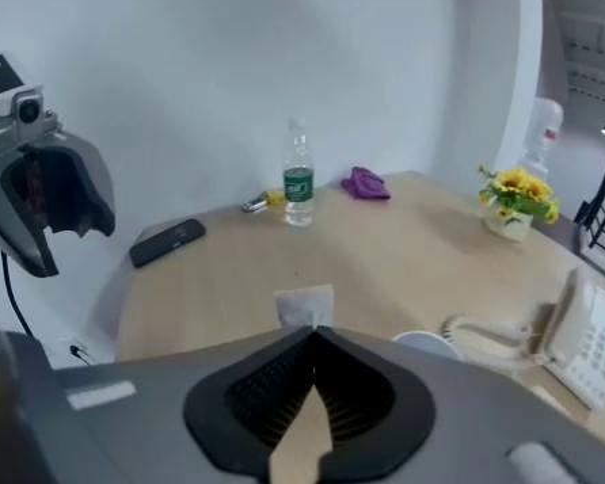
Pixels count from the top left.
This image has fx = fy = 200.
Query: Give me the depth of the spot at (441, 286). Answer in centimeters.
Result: about 30.3 centimeters
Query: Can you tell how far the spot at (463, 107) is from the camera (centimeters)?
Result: about 67.1 centimeters
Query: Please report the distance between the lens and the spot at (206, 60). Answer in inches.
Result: about 13.4 inches
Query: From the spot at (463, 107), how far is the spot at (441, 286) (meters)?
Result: about 0.935 meters
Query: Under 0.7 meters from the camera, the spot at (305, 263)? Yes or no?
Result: yes
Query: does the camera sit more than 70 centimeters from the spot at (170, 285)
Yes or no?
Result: no
